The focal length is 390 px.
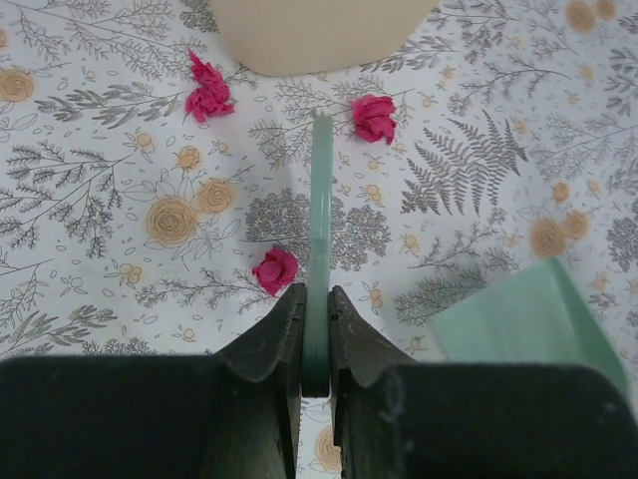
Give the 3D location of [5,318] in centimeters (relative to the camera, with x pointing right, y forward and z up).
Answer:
(-23.5, 28.6, -5.6)

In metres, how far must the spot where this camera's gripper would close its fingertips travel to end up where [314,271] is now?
0.009

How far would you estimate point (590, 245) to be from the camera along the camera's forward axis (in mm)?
410

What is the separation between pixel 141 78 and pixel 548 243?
418 millimetres

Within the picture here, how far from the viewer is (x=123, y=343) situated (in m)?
0.302

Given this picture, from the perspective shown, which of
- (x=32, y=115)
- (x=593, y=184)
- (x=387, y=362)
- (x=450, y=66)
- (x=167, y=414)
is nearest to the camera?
(x=167, y=414)

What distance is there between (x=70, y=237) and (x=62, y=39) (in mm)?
163

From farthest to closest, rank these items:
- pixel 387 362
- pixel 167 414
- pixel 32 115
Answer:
pixel 32 115 > pixel 387 362 > pixel 167 414

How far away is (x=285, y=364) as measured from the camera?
78 millimetres

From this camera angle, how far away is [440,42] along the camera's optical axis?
0.393 m

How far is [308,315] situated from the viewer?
0.422ft

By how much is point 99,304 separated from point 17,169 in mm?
122

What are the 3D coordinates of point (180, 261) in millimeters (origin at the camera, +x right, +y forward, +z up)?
(-114, 318, -15)

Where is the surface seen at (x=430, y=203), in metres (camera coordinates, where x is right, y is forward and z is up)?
(0.105, 0.373, 0.038)

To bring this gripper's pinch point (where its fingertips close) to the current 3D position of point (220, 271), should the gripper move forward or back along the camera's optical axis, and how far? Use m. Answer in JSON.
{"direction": "forward", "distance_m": 0.175}

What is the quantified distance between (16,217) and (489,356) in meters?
0.387

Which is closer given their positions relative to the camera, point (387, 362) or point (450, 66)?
point (387, 362)

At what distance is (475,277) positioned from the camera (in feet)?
1.233

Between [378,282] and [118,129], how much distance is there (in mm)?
257

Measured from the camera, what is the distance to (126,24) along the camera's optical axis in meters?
0.326

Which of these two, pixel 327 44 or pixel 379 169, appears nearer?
pixel 327 44

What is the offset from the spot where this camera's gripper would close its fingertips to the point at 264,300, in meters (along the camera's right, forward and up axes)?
(-0.045, 0.180, -0.029)

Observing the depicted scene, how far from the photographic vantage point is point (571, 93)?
1.393 feet

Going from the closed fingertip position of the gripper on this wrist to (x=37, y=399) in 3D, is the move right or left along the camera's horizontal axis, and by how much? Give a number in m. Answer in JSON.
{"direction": "left", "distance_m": 0.022}

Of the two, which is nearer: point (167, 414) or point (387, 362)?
point (167, 414)

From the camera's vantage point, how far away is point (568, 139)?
41.8cm

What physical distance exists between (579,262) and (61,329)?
0.486m
